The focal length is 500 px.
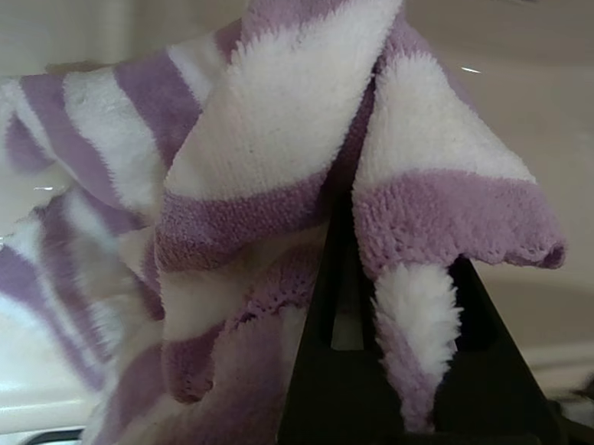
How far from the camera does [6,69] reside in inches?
13.23

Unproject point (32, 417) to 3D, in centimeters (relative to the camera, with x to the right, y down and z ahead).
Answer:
(-17.4, 12.9, 34.3)

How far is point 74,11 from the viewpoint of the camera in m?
0.35

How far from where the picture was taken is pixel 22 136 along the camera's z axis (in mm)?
335

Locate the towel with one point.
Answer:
(279,132)

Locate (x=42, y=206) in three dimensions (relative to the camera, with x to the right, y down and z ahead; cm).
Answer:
(-16.6, -1.1, 34.2)

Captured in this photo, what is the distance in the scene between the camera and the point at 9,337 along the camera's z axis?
13.33 inches

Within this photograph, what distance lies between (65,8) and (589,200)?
538 mm

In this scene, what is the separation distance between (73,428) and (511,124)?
481 millimetres

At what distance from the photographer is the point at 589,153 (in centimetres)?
53.3

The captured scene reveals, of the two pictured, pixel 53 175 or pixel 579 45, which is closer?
pixel 53 175

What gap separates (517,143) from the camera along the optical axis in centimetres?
51.5

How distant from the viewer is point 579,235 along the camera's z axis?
1.760 ft

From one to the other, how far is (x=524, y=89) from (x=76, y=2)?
424 millimetres

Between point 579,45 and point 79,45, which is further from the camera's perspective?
point 579,45

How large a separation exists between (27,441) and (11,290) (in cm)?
10.1

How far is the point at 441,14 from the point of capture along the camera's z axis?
446 mm
